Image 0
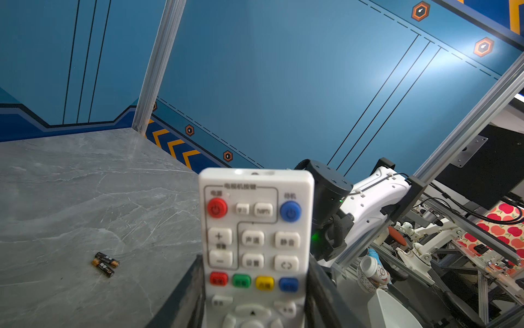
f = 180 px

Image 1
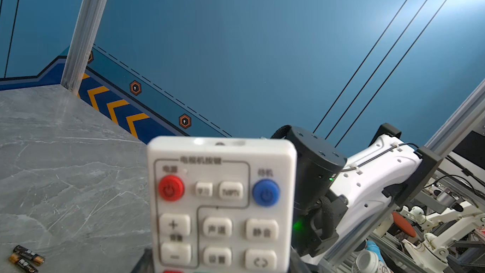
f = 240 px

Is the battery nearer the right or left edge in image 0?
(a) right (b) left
b

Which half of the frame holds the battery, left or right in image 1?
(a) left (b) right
a

